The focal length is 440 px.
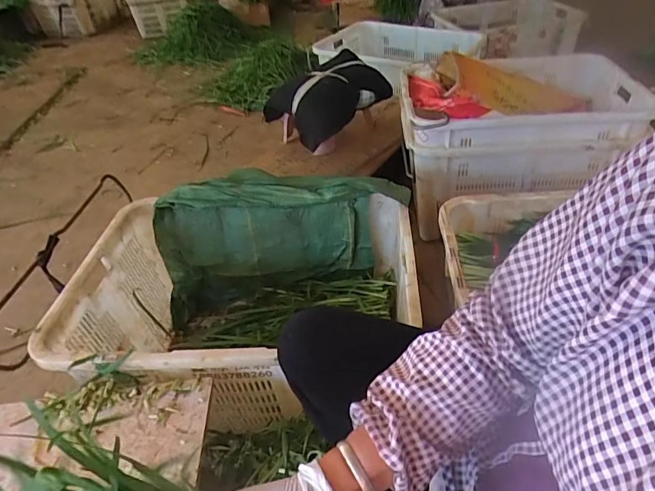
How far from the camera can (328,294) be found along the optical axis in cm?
112.1

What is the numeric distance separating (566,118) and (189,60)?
5.898ft

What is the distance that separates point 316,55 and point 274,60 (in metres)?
0.358

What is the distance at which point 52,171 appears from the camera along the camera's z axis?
1773mm

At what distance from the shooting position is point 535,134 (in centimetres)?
112.5

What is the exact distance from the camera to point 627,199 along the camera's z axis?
0.247 m

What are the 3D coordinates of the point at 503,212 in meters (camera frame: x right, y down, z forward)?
(0.417, -0.079, 1.004)

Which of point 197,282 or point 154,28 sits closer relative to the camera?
point 197,282

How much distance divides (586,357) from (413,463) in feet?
0.647

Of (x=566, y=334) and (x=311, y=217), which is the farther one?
(x=311, y=217)

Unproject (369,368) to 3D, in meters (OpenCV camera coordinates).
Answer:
(0.057, 0.165, 0.586)

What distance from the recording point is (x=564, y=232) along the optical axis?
0.340 metres

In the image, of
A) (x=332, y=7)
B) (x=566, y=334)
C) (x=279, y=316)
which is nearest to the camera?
(x=566, y=334)

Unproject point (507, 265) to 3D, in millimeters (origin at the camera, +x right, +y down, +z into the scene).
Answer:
(164, 19, 388)

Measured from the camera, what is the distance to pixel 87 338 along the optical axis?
2.897 ft

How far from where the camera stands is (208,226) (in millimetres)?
1038

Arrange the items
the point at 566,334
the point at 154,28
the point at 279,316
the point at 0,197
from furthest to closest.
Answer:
the point at 154,28 > the point at 0,197 > the point at 279,316 > the point at 566,334

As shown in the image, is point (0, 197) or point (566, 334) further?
point (0, 197)

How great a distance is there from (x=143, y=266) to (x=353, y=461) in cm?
84.3

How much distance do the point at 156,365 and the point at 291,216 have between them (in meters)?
0.443

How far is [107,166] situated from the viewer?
5.562 ft

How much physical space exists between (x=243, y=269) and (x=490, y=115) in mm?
753

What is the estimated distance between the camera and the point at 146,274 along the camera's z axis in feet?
3.621
